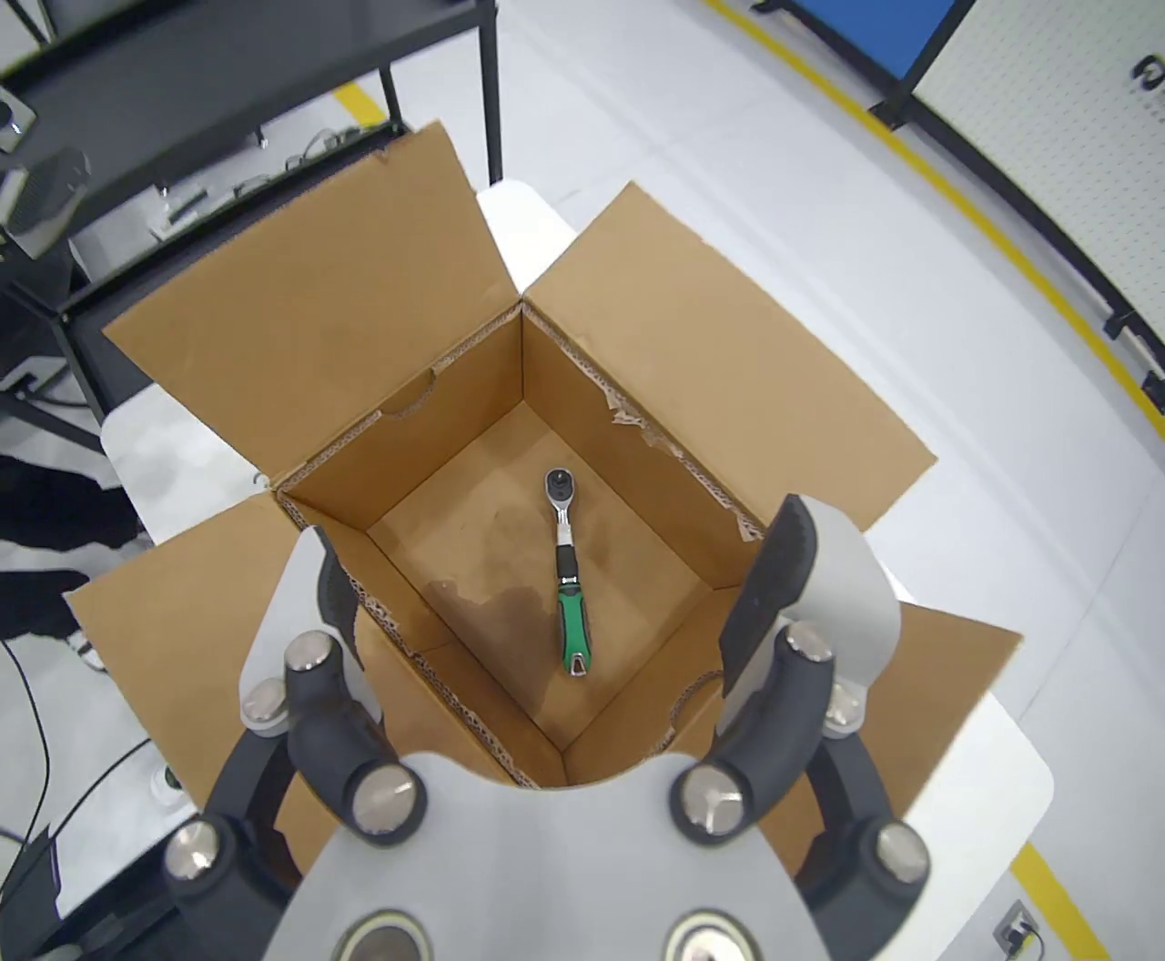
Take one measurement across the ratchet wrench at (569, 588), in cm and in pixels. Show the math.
True span ~ 19.3 cm
Edges: (558, 468), (578, 676)
Apparent span = sqrt((578 - 558)**2 + (676 - 468)**2) = 209 px
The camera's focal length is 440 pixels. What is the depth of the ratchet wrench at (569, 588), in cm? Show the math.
Distance from the camera = focal length * true span / apparent span = 440 * 19.3 / 209 = 40.6 cm
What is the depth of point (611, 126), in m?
1.397
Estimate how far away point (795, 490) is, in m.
0.303
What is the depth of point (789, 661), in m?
0.074
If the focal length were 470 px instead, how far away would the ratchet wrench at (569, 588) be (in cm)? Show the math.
Distance from the camera = focal length * true span / apparent span = 470 * 19.3 / 209 = 43.4 cm
